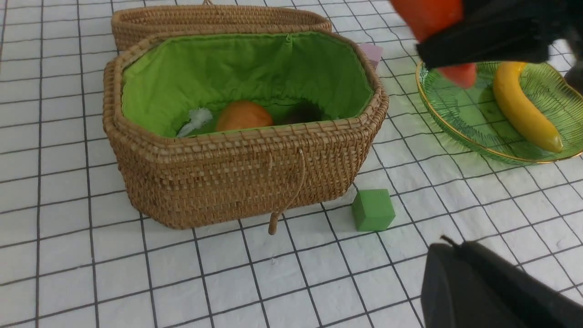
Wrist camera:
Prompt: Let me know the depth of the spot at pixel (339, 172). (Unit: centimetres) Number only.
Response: 41.7

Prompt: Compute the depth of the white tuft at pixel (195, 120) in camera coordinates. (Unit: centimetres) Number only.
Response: 48.3

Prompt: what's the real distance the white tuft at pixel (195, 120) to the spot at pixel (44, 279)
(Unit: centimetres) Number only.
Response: 22.2

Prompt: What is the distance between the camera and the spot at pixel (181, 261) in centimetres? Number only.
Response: 42.1

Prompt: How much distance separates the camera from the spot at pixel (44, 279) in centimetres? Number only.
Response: 39.4

